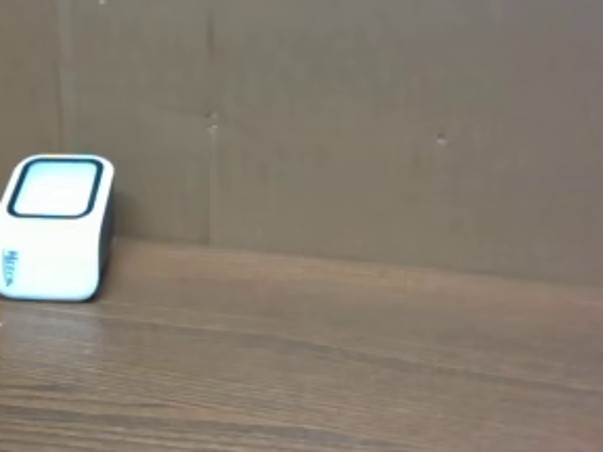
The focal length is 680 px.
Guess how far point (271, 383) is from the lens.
445 millimetres
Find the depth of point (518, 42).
567 millimetres
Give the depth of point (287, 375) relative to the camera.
457 millimetres
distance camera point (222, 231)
650 millimetres
